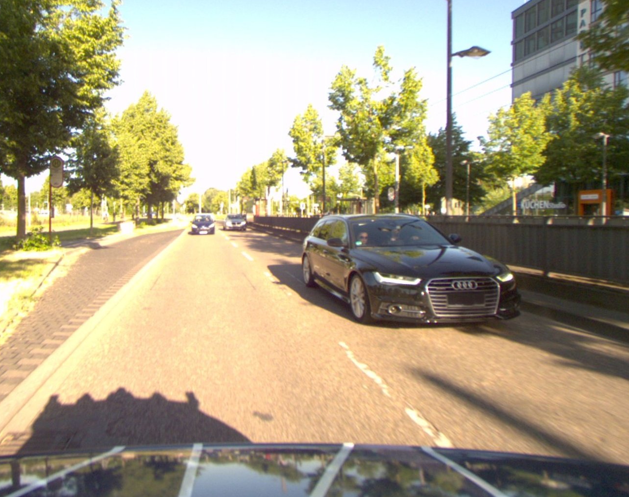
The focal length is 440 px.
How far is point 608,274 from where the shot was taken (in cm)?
694

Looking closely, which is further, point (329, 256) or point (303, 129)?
point (303, 129)

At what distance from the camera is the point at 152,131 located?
130 ft

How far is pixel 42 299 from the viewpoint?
7283 mm

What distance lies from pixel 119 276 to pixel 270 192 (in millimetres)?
29538

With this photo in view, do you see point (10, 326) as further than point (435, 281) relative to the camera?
No

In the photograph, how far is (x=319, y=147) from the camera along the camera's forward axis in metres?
23.8

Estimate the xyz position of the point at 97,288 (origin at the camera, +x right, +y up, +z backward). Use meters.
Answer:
(-4.56, -0.88, -8.61)

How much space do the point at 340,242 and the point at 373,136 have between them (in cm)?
743

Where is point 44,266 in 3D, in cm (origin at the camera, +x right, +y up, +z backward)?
(-699, -53, -1025)

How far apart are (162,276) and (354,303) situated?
599 cm

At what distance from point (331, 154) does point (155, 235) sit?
12934 mm

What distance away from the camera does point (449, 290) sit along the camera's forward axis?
6742 millimetres

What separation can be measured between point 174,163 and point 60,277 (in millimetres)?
41701

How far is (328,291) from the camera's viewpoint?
25.4 feet

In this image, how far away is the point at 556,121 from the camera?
129 ft

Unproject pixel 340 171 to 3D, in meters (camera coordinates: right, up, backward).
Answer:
(2.59, 9.59, -57.49)

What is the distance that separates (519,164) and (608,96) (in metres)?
13.6

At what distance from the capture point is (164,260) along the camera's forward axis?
47.5ft

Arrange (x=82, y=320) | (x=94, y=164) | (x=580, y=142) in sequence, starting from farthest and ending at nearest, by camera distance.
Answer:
(x=580, y=142) > (x=94, y=164) > (x=82, y=320)

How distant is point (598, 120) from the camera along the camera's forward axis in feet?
121

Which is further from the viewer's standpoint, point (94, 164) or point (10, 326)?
point (94, 164)

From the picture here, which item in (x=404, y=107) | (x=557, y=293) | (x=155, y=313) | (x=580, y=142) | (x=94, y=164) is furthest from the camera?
(x=580, y=142)
